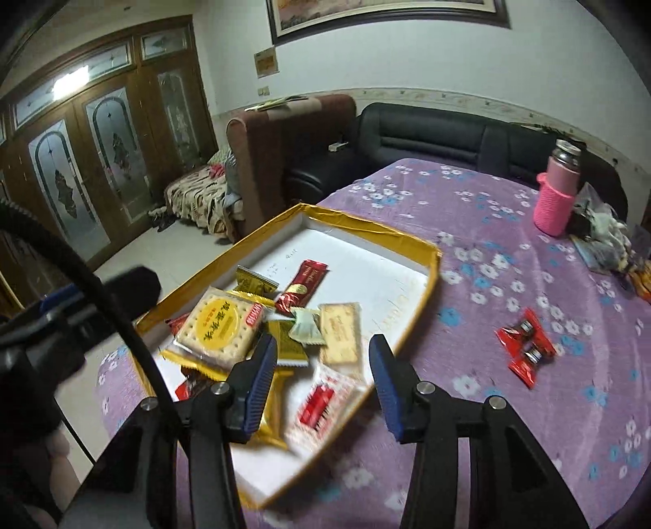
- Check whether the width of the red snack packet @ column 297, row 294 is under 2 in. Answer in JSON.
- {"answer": true}
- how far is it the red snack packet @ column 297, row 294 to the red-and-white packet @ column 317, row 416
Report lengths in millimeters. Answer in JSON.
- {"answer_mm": 136}
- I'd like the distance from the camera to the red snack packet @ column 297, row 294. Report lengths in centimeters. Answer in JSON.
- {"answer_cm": 27.6}
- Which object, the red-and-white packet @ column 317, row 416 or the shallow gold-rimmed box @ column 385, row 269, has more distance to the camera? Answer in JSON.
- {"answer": "shallow gold-rimmed box"}
